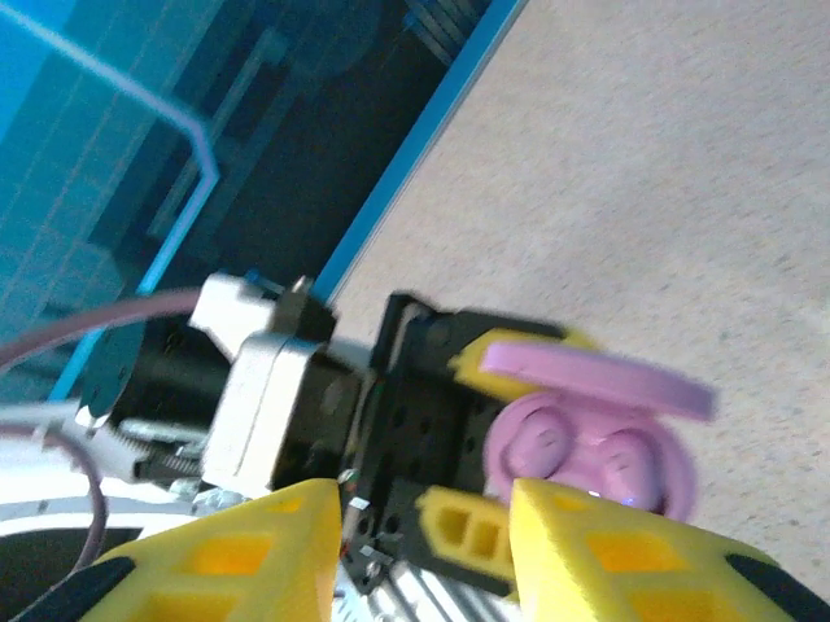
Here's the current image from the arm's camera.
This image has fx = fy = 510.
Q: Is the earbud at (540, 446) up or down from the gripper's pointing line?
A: Down.
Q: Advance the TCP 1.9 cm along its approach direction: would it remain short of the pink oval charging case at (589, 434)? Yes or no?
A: Yes.
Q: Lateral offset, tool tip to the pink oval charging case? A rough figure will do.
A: Right 5 cm.
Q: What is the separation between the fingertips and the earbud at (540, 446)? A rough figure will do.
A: 7 cm.
